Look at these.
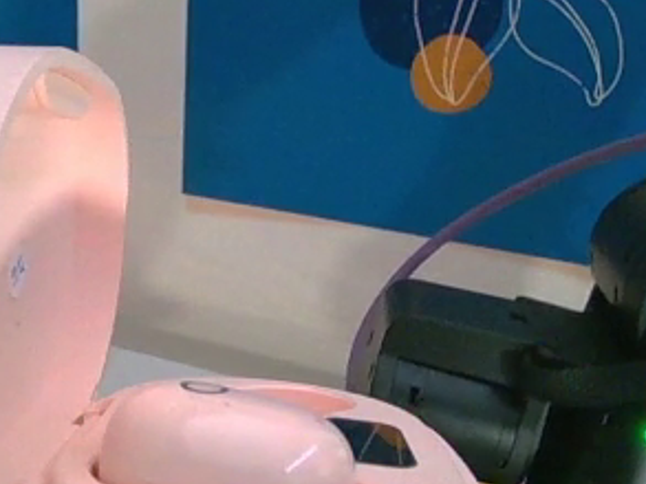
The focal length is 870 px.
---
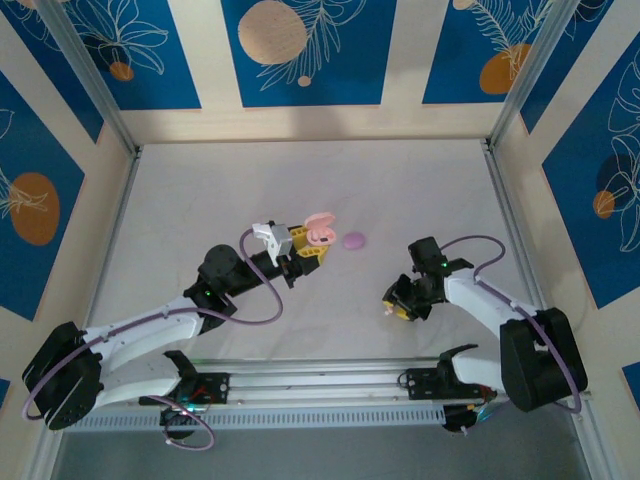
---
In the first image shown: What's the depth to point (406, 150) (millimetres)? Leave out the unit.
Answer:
703
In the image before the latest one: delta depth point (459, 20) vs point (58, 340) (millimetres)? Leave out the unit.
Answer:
573
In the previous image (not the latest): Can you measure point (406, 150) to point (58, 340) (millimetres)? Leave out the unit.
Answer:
628
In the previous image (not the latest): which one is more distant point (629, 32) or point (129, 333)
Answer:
point (129, 333)
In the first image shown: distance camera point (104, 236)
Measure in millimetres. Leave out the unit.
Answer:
99
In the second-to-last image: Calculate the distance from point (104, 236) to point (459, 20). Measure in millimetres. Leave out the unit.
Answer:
598
